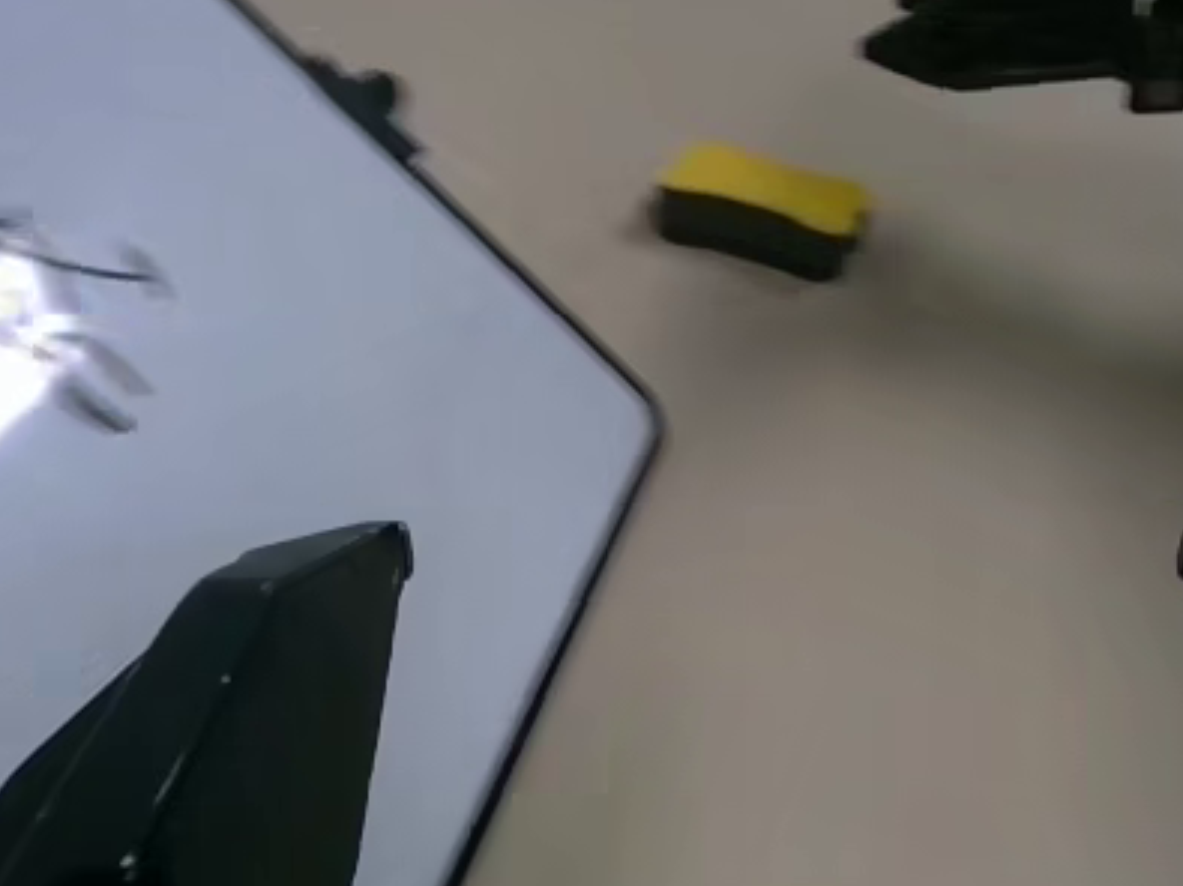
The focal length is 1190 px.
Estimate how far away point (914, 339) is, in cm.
36.3
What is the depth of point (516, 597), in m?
0.251
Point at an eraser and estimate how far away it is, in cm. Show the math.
Position in the image: (765, 211)
Opposite edges: (657, 182), (862, 239)
Apparent size = √((862 - 657)² + (239 - 182)²) = 213 px
Actual size ≈ 6.8 cm
Depth = focal length × actual size / apparent size = 1190 × 6.8 / 213 = 38.0 cm
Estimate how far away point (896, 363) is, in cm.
35.4
